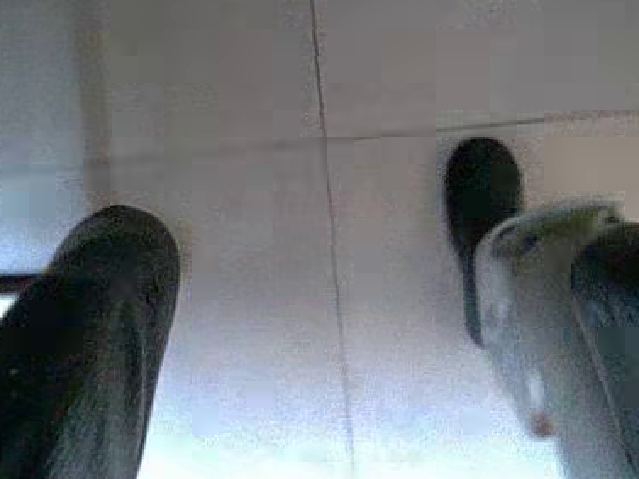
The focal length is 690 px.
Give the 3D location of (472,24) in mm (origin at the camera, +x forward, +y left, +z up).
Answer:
(632, -142, 201)

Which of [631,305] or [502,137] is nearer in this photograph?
[631,305]

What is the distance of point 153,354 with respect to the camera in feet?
0.301

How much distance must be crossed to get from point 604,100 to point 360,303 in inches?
11.73

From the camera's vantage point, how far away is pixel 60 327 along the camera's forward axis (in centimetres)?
7.1

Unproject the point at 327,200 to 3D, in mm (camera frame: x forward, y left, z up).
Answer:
(675, -9, 39)

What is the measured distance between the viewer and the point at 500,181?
2.061 feet

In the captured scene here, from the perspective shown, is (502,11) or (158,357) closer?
(158,357)

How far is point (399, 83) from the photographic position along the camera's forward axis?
650 mm

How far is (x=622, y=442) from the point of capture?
0.088 m

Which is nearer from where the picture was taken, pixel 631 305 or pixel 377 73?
pixel 631 305

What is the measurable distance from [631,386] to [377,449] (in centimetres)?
64.6

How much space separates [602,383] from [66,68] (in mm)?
698

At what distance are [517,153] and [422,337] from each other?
0.200 meters

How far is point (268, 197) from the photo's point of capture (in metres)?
0.684

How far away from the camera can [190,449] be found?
28.94 inches

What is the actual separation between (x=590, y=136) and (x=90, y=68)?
0.492m

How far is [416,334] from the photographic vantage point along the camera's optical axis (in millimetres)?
678

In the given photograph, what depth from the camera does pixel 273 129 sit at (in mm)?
675

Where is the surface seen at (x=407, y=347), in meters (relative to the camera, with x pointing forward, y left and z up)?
(0.681, -0.087, -0.106)

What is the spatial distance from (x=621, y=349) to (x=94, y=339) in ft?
0.212
